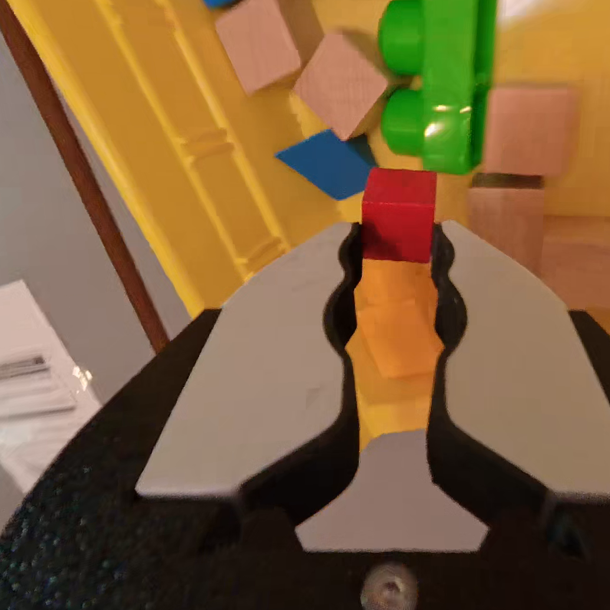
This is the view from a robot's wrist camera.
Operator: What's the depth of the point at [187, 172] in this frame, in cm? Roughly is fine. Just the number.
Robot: 17
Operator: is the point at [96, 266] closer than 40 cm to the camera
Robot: yes
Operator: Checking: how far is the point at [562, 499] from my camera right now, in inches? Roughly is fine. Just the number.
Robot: 2
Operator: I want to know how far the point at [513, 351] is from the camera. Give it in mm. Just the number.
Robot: 79
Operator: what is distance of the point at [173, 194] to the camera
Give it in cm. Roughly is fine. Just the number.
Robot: 17
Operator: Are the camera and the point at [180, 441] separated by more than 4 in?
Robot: no
